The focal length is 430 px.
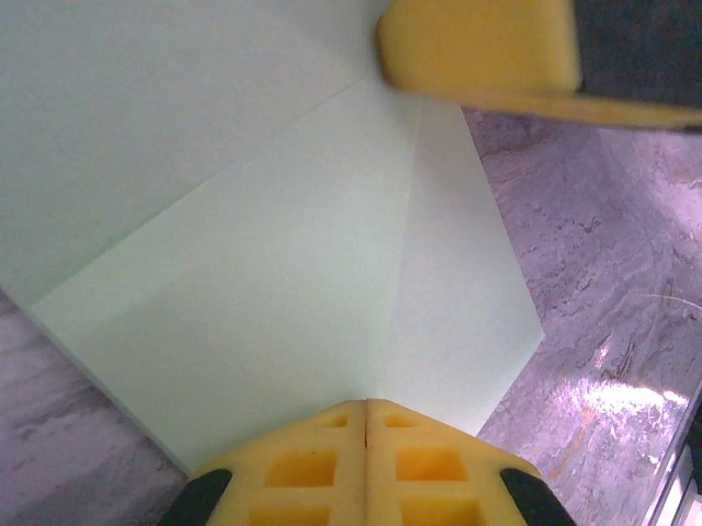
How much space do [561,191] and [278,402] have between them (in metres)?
0.114

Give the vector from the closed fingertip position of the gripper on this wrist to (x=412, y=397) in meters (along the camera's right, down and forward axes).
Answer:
(0.013, -0.002, 0.013)

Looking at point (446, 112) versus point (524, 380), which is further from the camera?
point (524, 380)

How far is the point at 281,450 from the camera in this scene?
7.0 centimetres

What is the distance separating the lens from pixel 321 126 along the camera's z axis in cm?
8.5

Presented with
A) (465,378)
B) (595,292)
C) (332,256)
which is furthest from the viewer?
(595,292)

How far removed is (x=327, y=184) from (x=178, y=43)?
3.5cm

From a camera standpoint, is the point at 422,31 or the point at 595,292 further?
the point at 595,292

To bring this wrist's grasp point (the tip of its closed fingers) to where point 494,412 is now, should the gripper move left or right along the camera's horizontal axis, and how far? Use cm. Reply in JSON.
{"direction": "right", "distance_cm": 3.9}

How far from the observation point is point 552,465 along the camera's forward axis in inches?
5.91

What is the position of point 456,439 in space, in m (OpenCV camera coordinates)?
(0.017, 0.029, 0.071)

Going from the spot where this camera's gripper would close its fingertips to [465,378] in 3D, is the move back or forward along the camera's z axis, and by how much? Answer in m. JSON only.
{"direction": "forward", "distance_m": 0.025}

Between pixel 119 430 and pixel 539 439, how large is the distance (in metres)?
0.130

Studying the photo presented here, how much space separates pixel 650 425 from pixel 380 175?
8.00 inches

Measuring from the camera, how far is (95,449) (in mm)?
65

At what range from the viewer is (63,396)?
0.202ft

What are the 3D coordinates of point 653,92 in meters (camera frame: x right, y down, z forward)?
(0.045, -0.026, 0.065)

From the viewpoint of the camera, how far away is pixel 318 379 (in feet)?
0.288

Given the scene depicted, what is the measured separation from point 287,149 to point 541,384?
0.375ft

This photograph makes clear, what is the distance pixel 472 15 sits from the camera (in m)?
0.073

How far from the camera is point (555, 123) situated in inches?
5.40

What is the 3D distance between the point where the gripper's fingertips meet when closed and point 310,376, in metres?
0.017

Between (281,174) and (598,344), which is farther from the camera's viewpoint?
(598,344)

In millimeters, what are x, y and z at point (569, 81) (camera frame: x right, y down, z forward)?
(33, -28, 66)

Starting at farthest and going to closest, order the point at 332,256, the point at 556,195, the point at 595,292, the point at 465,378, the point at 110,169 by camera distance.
the point at 595,292
the point at 556,195
the point at 465,378
the point at 332,256
the point at 110,169

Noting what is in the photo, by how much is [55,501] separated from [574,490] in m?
0.170

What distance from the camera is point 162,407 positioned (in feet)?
0.228
